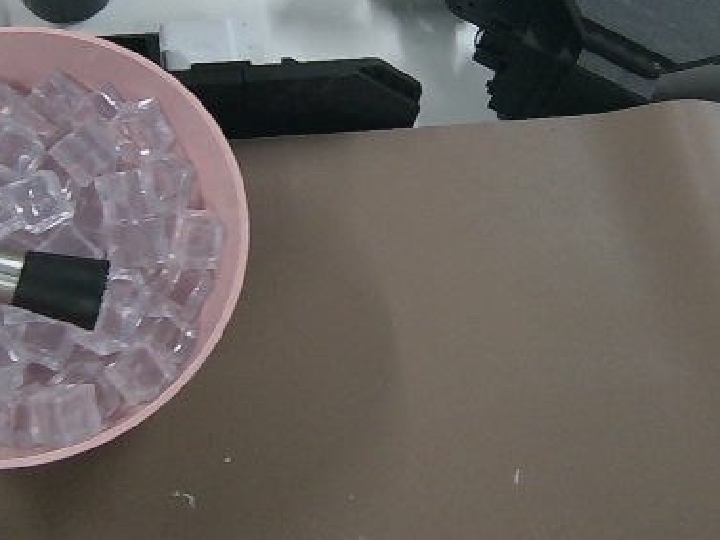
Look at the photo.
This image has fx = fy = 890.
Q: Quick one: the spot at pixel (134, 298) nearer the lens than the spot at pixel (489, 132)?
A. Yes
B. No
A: A
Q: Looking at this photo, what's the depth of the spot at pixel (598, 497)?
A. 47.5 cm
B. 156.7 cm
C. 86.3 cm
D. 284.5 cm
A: A
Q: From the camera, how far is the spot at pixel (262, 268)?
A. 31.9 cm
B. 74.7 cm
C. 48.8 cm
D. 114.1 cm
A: C
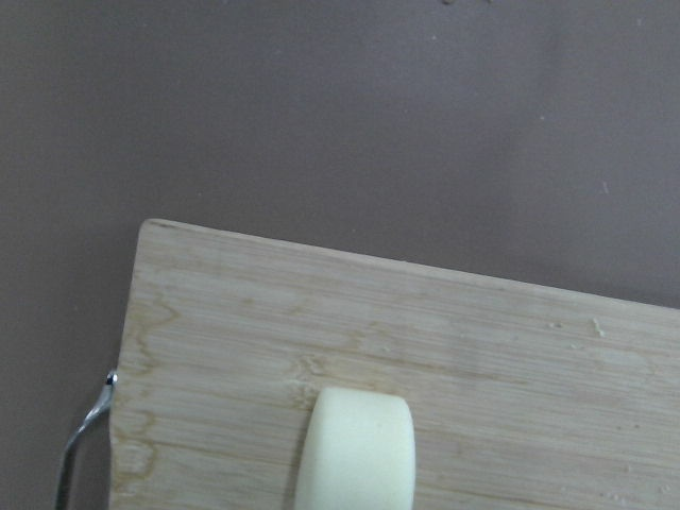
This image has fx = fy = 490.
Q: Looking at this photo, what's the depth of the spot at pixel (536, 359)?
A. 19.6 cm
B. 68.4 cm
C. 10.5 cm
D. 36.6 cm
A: A
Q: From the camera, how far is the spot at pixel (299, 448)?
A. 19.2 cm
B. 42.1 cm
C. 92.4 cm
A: A
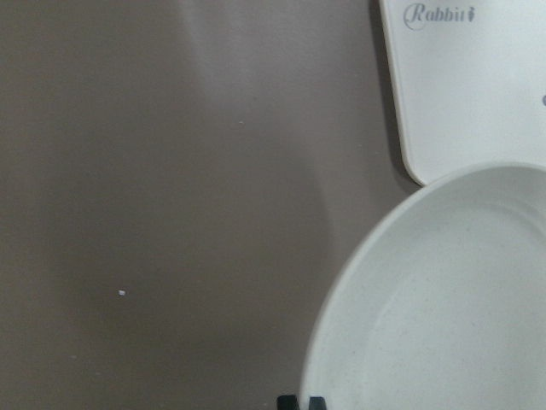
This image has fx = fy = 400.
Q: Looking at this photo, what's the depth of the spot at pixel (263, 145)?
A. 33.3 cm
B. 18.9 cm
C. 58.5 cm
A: A
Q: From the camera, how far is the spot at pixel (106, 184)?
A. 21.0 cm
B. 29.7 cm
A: B
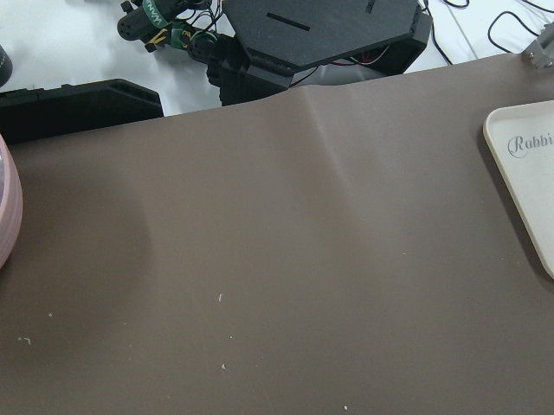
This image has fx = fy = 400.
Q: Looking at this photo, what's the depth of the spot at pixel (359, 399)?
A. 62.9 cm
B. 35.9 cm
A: B
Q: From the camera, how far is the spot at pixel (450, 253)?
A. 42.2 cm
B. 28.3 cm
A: A
